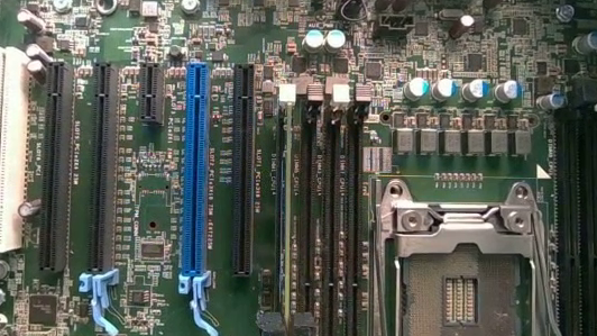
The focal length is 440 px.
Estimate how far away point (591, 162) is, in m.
0.195
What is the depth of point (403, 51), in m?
0.201
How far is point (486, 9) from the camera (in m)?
0.202
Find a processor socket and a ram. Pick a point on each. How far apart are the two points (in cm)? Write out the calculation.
Processor socket: at (461, 298), depth ~ 19.2 cm
Ram: at (283, 219), depth ~ 19.4 cm
Gap across the image ~ 8.5 cm
Depth gap = 19.4 - 19.2 = 0.2 cm
Total distance = sqrt(gap across the image**2 + depth gap**2) = sqrt(8.5**2 + 0.2**2) = 8.5 cm
